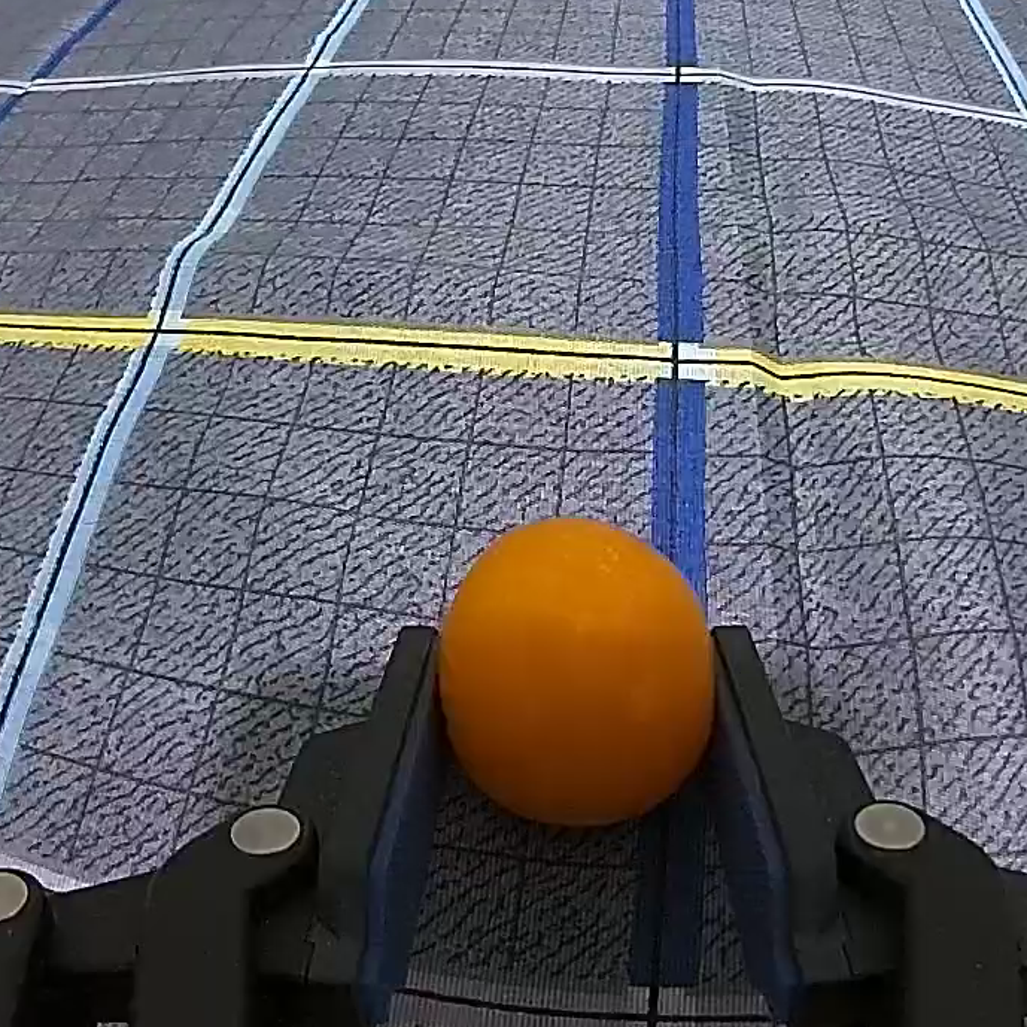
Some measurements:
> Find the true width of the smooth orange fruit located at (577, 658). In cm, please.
3.1 cm or so.
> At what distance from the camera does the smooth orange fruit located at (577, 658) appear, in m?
It's about 0.096 m away.
